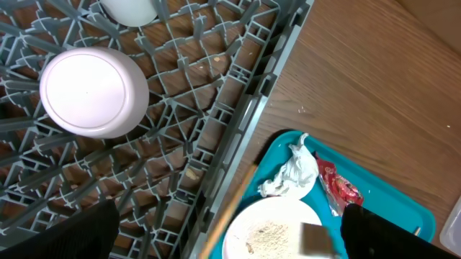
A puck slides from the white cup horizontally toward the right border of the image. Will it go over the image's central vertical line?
Yes
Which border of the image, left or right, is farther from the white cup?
Right
